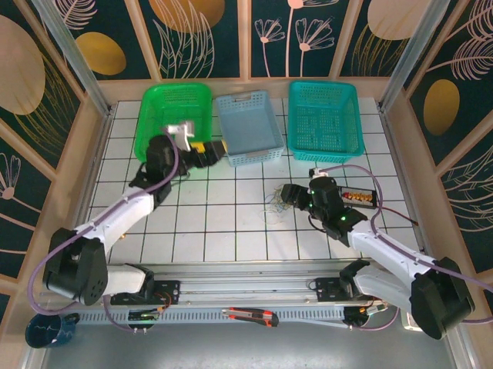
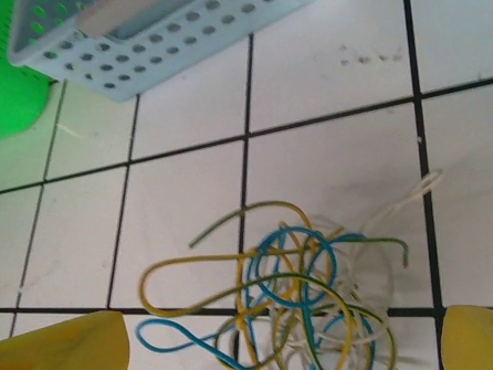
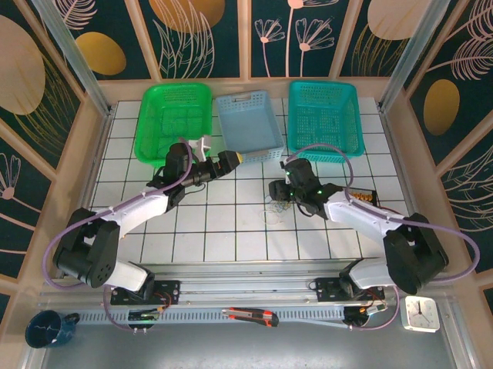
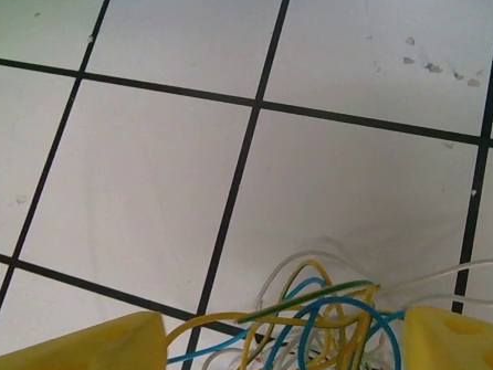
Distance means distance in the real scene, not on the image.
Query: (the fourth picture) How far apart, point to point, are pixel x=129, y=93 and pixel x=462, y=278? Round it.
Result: approximately 17 centimetres
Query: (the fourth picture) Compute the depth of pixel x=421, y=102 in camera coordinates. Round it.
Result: approximately 18 centimetres
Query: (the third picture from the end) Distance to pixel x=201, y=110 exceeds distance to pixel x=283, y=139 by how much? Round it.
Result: approximately 4 centimetres
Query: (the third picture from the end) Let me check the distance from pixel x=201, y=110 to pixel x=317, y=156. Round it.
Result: approximately 10 centimetres
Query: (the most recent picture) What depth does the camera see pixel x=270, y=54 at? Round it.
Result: approximately 21 centimetres
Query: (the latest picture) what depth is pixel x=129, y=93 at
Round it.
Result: approximately 22 centimetres
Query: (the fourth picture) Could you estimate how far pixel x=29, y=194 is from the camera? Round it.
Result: approximately 23 centimetres
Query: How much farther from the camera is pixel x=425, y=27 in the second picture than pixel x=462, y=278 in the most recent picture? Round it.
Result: 5 centimetres
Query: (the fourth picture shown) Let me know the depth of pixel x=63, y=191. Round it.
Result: approximately 22 centimetres
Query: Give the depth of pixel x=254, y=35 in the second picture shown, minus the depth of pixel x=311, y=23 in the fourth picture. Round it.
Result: 8 centimetres
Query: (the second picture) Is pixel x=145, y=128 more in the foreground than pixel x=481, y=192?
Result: no
